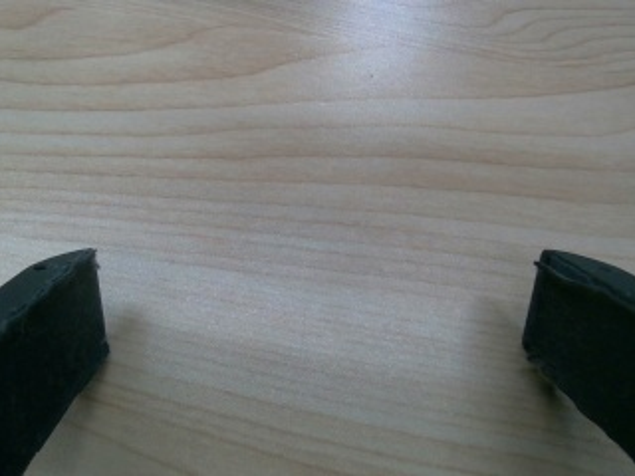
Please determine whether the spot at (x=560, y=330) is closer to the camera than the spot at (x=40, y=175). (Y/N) Y
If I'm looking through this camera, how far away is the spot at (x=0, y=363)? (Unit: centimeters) 5.6 centimetres
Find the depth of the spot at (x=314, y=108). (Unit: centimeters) 15.3 centimetres
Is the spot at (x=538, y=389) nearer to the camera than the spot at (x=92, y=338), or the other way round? The spot at (x=92, y=338)
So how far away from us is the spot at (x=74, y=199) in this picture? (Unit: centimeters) 13.1 centimetres
